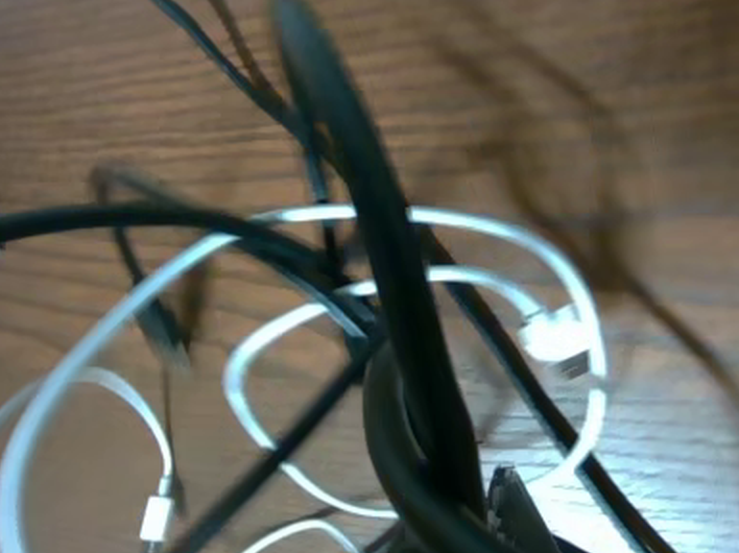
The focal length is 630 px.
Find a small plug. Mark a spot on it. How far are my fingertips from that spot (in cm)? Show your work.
Where the fingertips would meet: pixel (459, 538), depth ≈ 9.5 cm
Small plug: pixel (553, 335), depth ≈ 19.7 cm
Forward = object depth - fingertip depth = 19.7 - 9.5 = 10.2 cm
Right of the fingertips ≈ 3.0 cm
Down from the fingertips ≈ -2.7 cm
Straight-line distance = √(forward² + right² + down²) = √(10.2² + 3.0² + (-2.7)²) = 11.0 cm
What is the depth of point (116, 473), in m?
0.28
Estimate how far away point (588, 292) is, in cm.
19.1
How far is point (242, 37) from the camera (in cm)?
22.5
